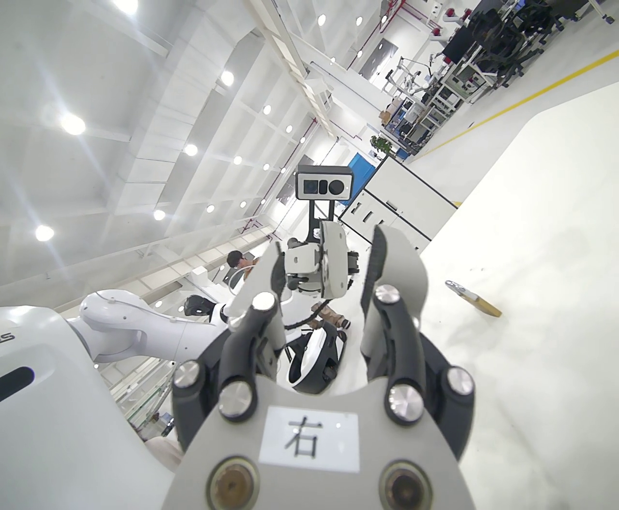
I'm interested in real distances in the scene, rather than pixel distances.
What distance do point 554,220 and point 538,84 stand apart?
3.654m

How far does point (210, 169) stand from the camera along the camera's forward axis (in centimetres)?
461.0

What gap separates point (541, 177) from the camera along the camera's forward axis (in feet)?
1.098

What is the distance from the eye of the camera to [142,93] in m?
2.746

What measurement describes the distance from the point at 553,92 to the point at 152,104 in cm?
461.0

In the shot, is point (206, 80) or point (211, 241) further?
point (211, 241)

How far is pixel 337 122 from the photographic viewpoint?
6.678m

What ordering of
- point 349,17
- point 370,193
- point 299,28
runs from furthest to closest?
point 349,17, point 299,28, point 370,193

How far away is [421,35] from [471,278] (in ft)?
27.545

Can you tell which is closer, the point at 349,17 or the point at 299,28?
the point at 299,28

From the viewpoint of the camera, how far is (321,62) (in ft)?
16.488

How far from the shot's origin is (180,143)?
358.0 centimetres

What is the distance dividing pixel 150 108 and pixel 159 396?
5182 millimetres

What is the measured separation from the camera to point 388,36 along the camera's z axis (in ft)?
20.107

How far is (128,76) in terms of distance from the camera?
97.87 inches

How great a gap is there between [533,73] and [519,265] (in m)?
4.338

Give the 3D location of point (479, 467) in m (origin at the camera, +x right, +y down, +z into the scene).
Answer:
(0.144, 0.196, 0.181)

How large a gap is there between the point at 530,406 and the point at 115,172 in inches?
170.68

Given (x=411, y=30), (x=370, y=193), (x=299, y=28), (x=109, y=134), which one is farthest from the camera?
(x=411, y=30)

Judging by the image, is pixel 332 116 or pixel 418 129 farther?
pixel 332 116

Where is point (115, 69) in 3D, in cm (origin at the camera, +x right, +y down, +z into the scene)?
(-224.7, -197.1, 233.1)

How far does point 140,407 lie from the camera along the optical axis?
4.160 metres

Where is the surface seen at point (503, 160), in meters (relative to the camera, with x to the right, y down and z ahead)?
(0.403, -0.178, 0.474)
